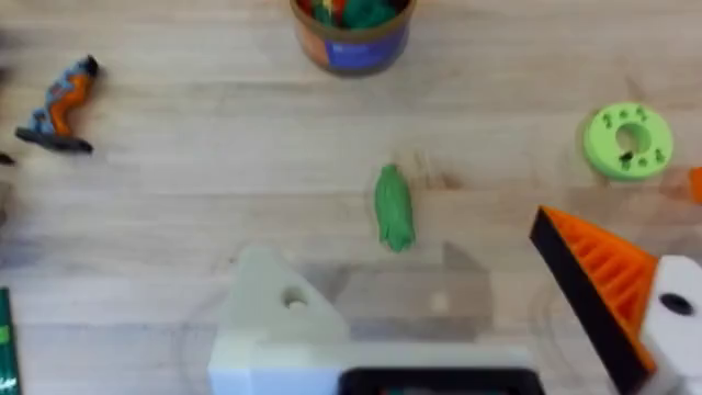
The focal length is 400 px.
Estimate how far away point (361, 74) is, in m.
0.472
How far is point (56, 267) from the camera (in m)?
0.422
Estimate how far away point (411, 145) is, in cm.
45.3
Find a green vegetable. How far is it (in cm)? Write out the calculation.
Location: (393, 202)
Endpoints: (388, 165), (399, 252)
Size in the image = sqrt((399 - 388)^2 + (252 - 165)^2) = 88 px
Actual size ≈ 9.2 cm
Depth = focal length * actual size / size in the image = 400 * 9.2 / 88 = 41.8 cm
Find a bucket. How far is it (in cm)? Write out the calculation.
Location: (349, 51)
Endpoints: (298, 37), (406, 37)
Size in the image = 406 - 298 = 108 px
Actual size ≈ 11.6 cm
Depth = focal length * actual size / size in the image = 400 * 11.6 / 108 = 43.0 cm
